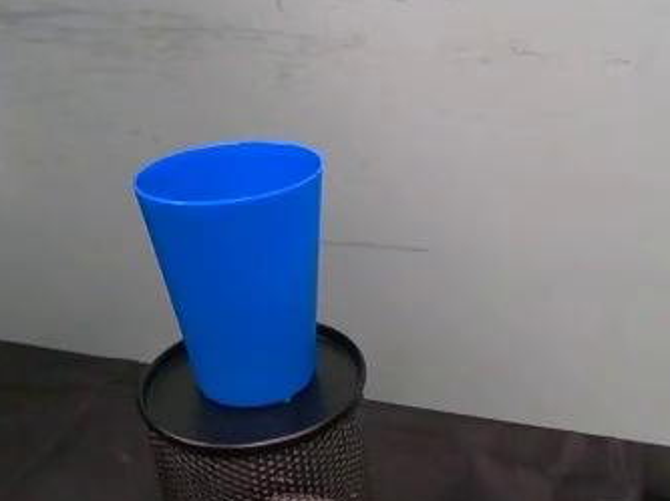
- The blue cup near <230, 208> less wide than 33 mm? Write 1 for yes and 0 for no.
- 0
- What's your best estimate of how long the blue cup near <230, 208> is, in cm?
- 9.4 cm
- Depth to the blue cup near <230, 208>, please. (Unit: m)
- 0.236 m
